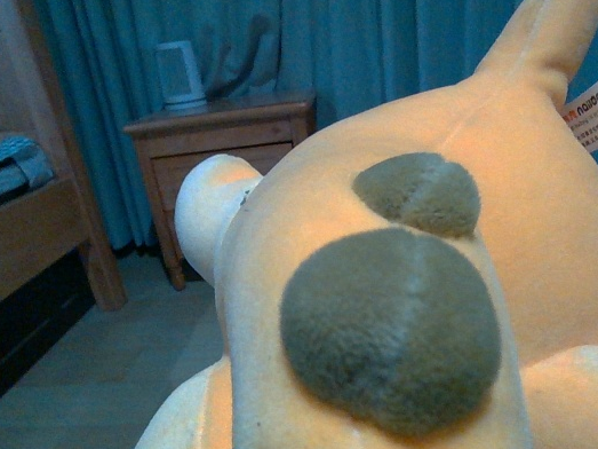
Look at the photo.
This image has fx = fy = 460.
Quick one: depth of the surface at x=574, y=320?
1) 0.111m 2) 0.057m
1)
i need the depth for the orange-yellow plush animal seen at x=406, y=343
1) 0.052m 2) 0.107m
1)
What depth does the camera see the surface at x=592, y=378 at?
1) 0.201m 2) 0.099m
2)
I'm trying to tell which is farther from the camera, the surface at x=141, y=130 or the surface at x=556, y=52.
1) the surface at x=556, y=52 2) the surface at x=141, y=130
2)
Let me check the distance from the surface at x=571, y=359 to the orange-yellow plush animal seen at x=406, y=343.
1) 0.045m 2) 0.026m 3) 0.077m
3)
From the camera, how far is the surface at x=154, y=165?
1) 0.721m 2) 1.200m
2)
